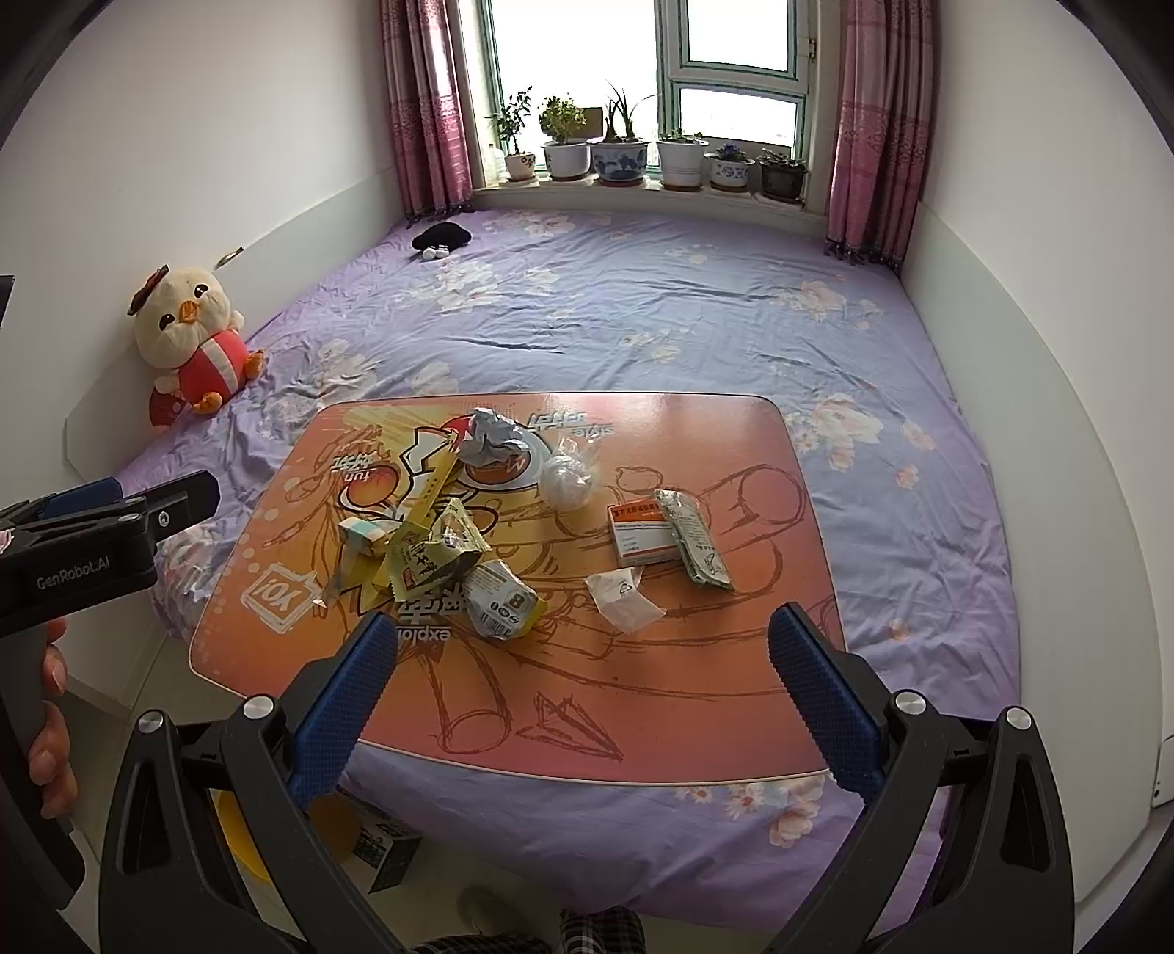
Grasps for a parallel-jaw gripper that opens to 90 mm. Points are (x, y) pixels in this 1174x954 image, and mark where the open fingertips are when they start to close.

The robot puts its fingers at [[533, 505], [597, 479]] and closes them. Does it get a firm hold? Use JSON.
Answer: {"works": true}

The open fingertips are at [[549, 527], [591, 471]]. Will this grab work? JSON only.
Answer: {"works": true}

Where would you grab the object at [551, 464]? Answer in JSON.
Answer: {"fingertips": [[528, 500], [603, 489]]}

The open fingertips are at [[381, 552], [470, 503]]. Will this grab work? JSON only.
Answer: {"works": false, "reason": "slips"}

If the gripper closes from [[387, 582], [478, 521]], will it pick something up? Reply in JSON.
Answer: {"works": true}

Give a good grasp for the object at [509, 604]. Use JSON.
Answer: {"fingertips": [[445, 614], [525, 563]]}

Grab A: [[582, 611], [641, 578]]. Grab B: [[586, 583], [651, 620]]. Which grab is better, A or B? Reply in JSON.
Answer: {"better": "A", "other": "finger_hits_object"}

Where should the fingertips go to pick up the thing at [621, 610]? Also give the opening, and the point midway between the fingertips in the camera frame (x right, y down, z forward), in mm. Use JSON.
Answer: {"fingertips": [[583, 620], [649, 582]], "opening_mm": 56, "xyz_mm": [22, 83, 313]}

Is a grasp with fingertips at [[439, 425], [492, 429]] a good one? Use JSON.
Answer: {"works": false, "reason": "finger_hits_object"}

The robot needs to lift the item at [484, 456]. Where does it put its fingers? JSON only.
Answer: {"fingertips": [[459, 439], [545, 442]]}

